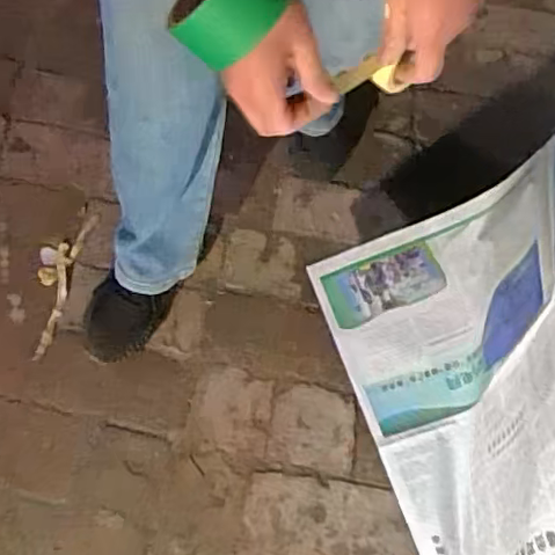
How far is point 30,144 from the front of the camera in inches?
41.49

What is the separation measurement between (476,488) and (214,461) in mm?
326

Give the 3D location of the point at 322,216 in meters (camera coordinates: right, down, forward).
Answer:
(0.070, -0.101, 1.063)

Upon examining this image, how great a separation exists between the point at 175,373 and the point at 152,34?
51.3 cm

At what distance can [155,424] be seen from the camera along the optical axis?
2.989ft

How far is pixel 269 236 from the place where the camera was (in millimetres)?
1039

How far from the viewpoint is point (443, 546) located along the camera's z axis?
0.850 metres

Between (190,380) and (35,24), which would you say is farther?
(35,24)

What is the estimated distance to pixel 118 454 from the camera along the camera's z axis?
0.889 m

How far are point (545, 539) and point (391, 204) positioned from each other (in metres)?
0.564

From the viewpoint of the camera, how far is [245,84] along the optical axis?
0.443 m

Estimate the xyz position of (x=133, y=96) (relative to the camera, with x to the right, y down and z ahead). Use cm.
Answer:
(-14.8, -18.7, 64.5)

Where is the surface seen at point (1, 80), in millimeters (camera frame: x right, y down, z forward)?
(-507, -363, 1120)

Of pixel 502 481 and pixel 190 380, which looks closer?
pixel 502 481

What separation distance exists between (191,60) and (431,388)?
0.536m

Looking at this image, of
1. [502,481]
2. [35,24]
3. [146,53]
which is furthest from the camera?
[35,24]

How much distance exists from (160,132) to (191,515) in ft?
1.656

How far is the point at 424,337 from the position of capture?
92.6 cm

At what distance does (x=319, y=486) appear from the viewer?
922 millimetres

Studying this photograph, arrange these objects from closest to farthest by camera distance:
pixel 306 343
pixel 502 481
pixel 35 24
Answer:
1. pixel 502 481
2. pixel 306 343
3. pixel 35 24

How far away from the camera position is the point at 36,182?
1.030 metres

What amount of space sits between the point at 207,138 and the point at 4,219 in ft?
1.446

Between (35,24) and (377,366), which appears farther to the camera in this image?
(35,24)
